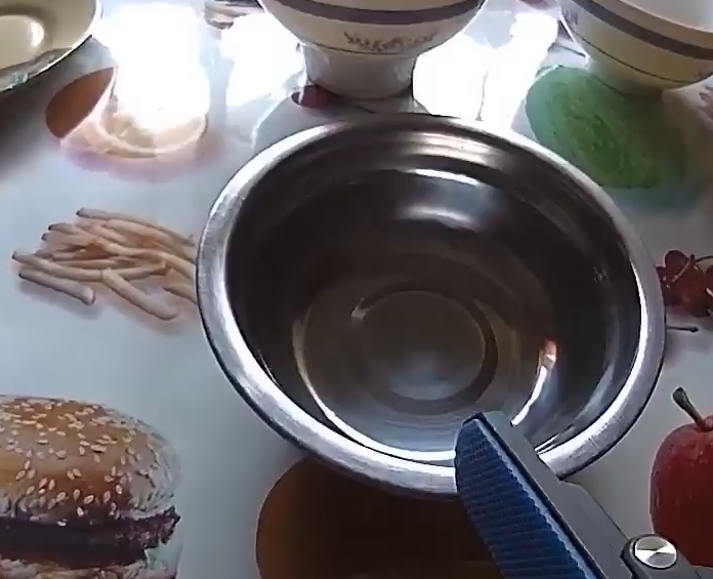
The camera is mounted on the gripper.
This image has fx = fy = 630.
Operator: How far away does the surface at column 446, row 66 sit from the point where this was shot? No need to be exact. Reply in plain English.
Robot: The z-distance from the camera to the surface at column 446, row 66 is 12 inches.
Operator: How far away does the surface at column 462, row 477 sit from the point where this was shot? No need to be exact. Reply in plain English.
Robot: The z-distance from the camera to the surface at column 462, row 477 is 4 inches.
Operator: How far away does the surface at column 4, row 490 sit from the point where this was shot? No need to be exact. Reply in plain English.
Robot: The z-distance from the camera to the surface at column 4, row 490 is 6 inches.
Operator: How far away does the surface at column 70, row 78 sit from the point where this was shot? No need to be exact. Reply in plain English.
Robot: The z-distance from the camera to the surface at column 70, row 78 is 11 inches.
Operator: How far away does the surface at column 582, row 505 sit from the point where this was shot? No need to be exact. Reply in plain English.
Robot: The z-distance from the camera to the surface at column 582, row 505 is 3 inches.
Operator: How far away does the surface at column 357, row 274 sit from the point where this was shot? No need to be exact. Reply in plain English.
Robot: The z-distance from the camera to the surface at column 357, row 274 is 8 inches.
